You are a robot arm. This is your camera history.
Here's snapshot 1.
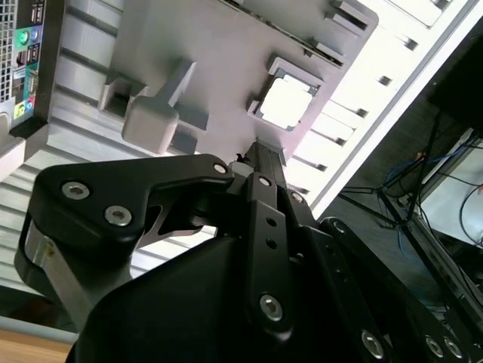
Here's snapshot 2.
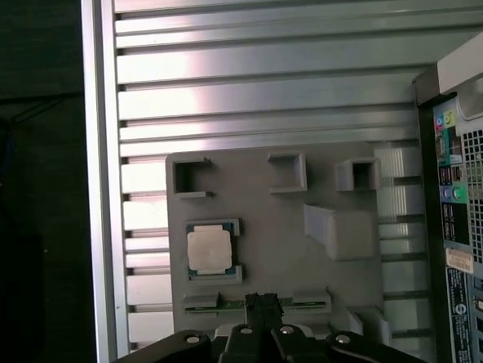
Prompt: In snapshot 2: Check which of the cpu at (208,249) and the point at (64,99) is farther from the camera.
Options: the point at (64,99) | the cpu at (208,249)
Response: the point at (64,99)

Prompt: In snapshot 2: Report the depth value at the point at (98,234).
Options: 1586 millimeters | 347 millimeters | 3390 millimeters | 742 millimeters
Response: 347 millimeters

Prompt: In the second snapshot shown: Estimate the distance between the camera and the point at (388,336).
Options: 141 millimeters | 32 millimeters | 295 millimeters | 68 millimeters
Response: 295 millimeters

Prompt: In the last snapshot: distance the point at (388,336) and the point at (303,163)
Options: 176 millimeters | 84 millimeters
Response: 176 millimeters

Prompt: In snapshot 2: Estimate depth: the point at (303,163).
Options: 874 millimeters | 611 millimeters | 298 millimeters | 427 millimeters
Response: 298 millimeters

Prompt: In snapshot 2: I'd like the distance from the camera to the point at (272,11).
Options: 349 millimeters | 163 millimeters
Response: 349 millimeters

